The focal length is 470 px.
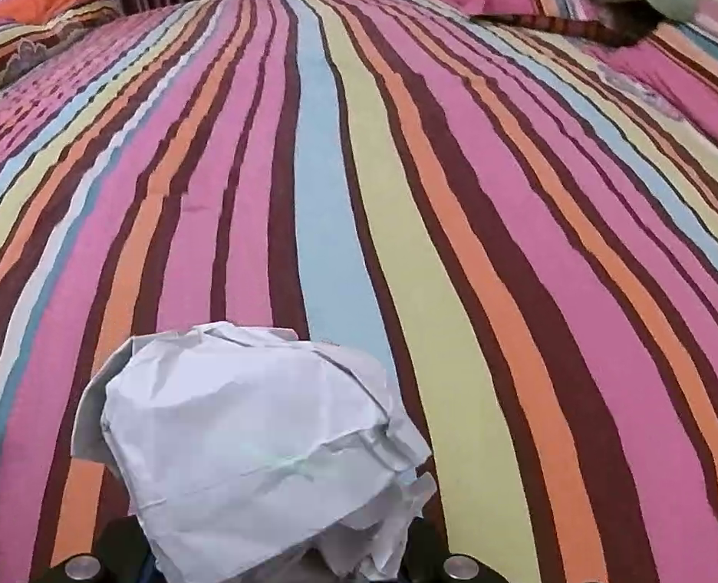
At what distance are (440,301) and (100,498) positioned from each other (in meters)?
0.159

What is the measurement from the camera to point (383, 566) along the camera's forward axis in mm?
74

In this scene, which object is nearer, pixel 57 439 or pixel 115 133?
pixel 57 439

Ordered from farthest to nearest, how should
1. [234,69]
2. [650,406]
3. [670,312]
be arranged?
[234,69], [670,312], [650,406]

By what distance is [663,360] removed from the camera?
18.3 cm

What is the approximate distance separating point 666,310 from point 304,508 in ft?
0.721

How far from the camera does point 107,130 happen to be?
36.0cm

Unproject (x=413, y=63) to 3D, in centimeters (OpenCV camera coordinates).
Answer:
(6.7, -24.9, 47.0)

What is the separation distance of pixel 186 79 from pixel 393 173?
1.014 ft

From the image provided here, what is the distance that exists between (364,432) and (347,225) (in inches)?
6.83

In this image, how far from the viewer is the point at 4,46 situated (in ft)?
1.986

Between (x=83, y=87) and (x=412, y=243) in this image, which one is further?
(x=83, y=87)

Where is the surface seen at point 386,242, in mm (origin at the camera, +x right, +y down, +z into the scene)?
(14, -24, 234)

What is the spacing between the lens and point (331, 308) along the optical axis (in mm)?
200

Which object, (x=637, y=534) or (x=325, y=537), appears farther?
(x=637, y=534)

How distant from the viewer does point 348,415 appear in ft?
0.269

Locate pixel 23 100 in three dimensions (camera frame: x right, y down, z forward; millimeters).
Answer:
(-458, -300, 509)

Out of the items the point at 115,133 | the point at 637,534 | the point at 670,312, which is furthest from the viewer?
the point at 115,133

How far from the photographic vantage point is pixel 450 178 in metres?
0.285

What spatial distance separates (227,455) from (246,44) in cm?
62.7

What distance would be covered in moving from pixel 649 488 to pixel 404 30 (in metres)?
0.650

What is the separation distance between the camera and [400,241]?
0.236 meters

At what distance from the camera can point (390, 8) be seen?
2.498 ft
